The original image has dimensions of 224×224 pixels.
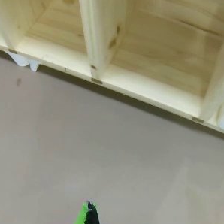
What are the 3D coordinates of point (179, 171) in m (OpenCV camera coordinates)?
(0.121, 0.106, 0.472)

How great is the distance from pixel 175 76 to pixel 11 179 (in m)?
0.353

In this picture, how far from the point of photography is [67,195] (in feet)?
1.520

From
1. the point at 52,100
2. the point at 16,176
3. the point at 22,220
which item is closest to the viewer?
the point at 22,220

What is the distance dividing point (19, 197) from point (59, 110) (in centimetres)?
18.1

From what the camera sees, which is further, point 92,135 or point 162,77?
point 92,135

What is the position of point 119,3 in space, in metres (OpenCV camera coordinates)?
(0.006, -0.169, 0.405)

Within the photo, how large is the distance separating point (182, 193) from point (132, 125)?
155 mm

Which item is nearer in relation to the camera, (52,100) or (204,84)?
(204,84)

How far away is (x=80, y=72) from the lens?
1.567 ft

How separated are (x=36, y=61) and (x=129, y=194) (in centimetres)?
30.0

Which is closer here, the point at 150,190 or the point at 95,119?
the point at 150,190

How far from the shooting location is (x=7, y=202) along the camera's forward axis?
0.461m

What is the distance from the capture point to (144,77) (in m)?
0.468

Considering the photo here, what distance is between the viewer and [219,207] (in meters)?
0.441

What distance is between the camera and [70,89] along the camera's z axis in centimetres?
54.6

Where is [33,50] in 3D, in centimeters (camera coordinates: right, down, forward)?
(-15.3, -11.7, 50.3)

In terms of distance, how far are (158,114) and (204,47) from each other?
0.156 meters

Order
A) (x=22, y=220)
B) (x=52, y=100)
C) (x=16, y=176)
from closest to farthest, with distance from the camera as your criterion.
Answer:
(x=22, y=220)
(x=16, y=176)
(x=52, y=100)

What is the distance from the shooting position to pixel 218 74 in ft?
1.267

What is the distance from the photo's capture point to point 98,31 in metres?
0.374

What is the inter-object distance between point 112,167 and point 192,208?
0.161 metres

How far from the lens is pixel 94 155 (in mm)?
491
